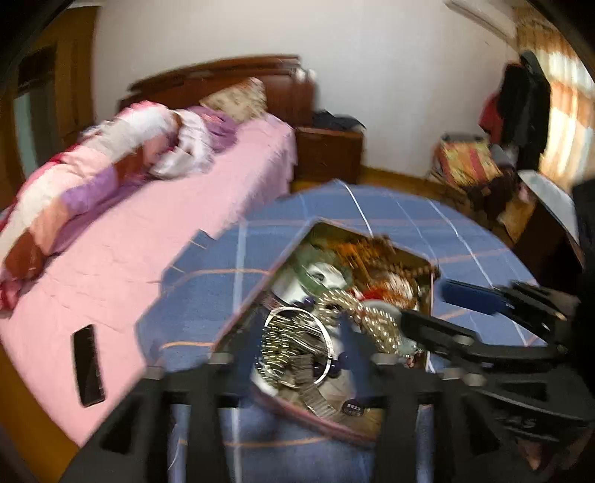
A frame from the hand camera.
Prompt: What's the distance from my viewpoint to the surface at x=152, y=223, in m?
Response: I'd say 0.552 m.

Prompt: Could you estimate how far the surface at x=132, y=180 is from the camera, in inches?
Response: It's roughly 26.9 in from the lens.

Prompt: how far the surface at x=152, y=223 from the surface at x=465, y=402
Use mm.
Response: About 707 mm.

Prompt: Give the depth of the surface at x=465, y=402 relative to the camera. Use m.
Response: 0.050 m or so.

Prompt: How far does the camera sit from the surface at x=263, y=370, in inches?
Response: 6.5 in from the camera.

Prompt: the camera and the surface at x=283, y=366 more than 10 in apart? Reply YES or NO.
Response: NO.

